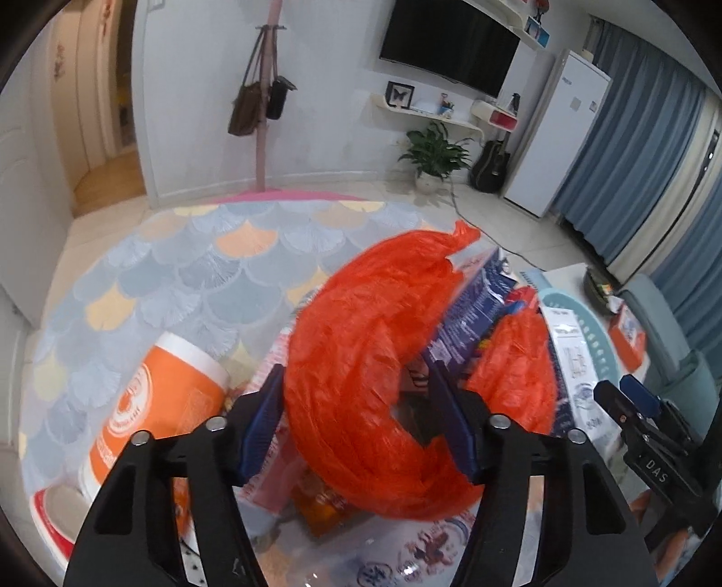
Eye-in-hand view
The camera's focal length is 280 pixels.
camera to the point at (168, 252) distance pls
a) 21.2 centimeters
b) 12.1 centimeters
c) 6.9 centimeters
a
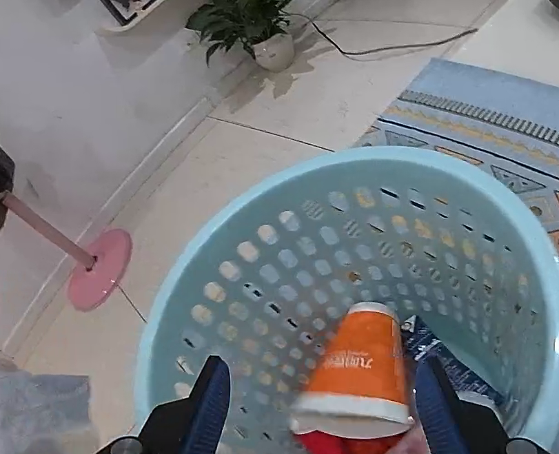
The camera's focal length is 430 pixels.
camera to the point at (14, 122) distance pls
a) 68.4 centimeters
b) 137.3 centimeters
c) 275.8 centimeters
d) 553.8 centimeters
b
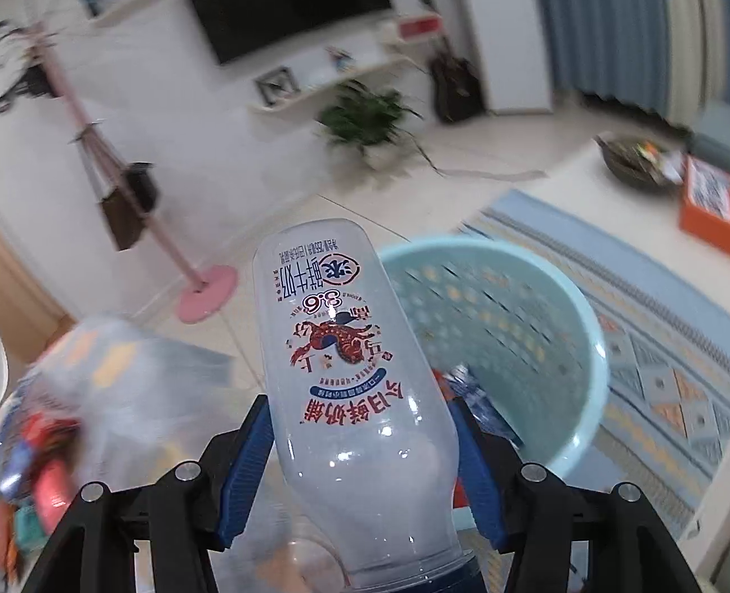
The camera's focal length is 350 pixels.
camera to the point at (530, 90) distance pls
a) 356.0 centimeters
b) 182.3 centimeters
b
